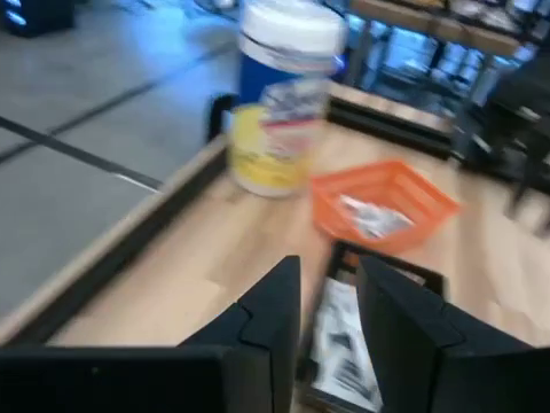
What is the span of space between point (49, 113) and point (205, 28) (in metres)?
2.234

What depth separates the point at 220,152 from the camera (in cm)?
52.3

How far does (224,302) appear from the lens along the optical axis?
1.172 feet

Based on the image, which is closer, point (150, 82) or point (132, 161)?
point (132, 161)

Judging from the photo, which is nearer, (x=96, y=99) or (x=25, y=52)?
(x=96, y=99)

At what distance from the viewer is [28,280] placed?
1337 mm

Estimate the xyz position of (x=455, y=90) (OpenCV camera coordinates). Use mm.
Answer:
(1519, -979, 3030)

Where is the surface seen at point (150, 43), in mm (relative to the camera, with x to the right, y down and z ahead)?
(-1090, -1437, 3329)

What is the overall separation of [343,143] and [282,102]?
0.251m

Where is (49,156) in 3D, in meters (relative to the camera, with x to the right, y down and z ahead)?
(-1.121, -0.248, 1.909)

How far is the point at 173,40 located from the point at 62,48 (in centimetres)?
92.4

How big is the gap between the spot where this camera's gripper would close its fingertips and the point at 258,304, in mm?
41

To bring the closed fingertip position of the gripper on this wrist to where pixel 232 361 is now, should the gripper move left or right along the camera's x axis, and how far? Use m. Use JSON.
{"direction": "left", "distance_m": 0.021}

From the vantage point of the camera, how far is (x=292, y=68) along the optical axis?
37.9 cm

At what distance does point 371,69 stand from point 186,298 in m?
2.768

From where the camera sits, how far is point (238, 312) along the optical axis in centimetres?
7.0

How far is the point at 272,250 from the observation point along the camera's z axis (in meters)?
0.417

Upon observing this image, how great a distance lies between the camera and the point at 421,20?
1556 mm

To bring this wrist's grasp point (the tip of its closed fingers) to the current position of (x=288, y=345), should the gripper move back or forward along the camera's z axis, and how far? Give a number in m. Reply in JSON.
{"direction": "back", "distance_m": 0.033}

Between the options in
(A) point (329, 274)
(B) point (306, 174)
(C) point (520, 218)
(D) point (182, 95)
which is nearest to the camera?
(A) point (329, 274)

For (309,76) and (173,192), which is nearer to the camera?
(309,76)

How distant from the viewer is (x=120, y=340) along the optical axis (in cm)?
31.6

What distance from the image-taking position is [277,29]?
0.367 meters

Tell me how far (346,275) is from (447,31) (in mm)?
1567

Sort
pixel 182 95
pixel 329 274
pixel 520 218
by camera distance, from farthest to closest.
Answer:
pixel 182 95 → pixel 520 218 → pixel 329 274

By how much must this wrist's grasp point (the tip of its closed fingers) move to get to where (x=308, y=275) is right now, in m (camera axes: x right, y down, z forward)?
(0.020, 0.054, 0.287)

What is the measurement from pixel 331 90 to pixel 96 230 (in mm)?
1193
